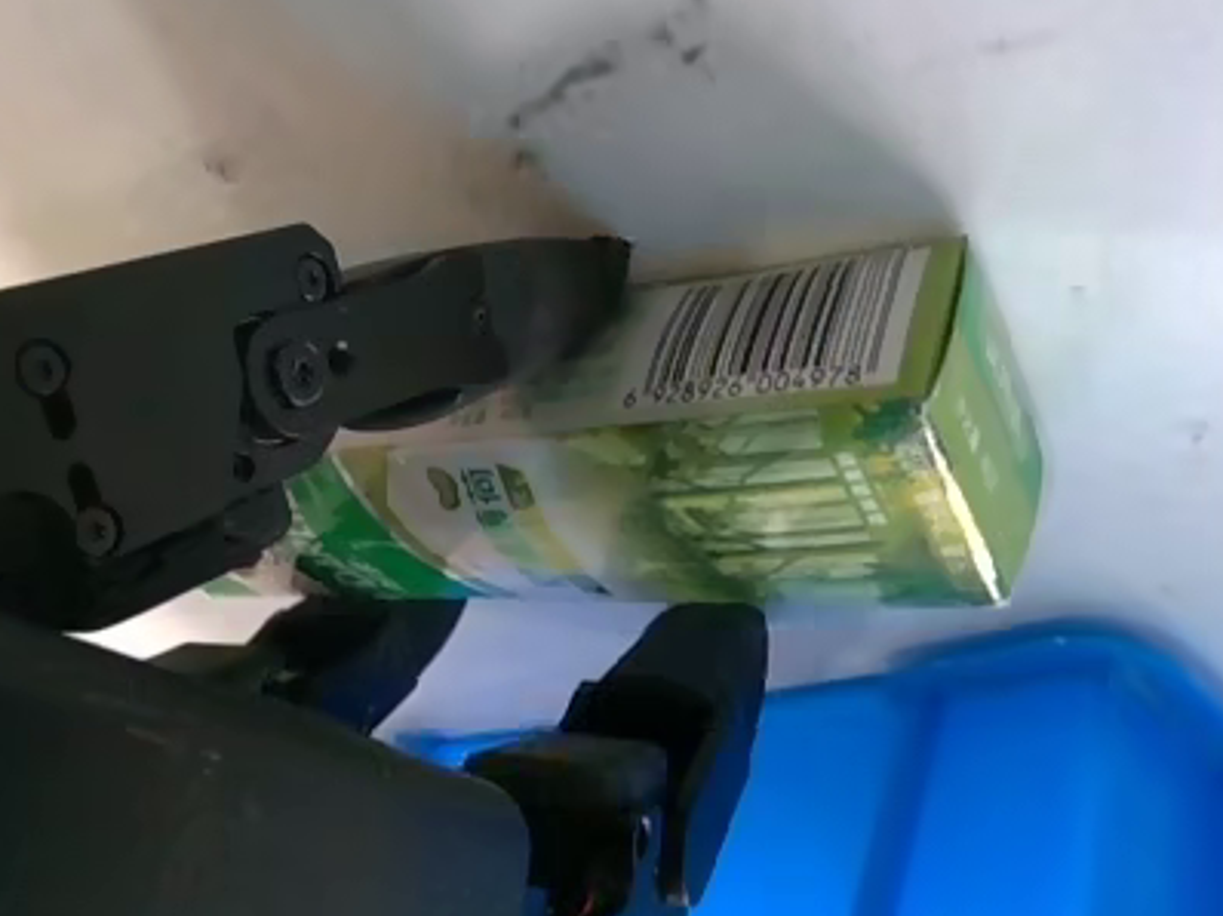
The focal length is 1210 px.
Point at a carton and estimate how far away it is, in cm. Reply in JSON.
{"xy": [791, 468], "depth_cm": 13.1}
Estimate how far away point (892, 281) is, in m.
0.130
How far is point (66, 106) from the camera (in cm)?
17.0
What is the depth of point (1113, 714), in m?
0.178
